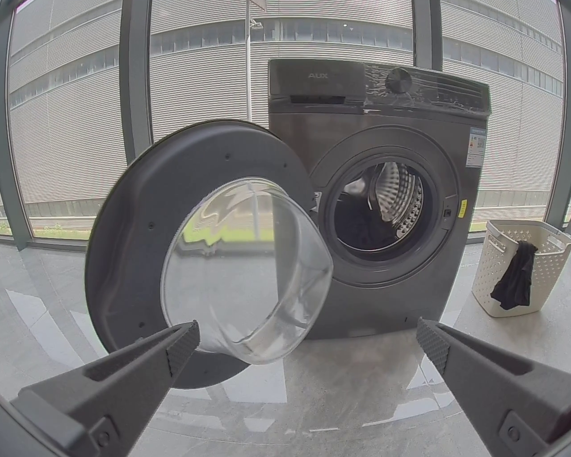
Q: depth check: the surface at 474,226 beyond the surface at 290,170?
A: Yes
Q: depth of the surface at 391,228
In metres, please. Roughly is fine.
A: Roughly 0.64 m
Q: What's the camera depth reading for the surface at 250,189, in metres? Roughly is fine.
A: Roughly 0.34 m
